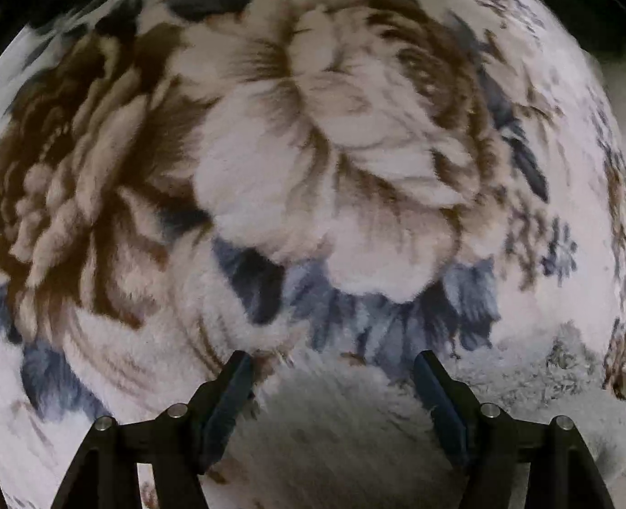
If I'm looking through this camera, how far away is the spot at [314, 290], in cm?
11.8
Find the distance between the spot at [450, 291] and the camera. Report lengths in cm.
13.4
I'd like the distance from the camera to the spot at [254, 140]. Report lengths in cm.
10.7
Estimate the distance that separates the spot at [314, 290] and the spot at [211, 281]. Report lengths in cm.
4.2
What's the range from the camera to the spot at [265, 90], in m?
0.112
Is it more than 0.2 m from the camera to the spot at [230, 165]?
No
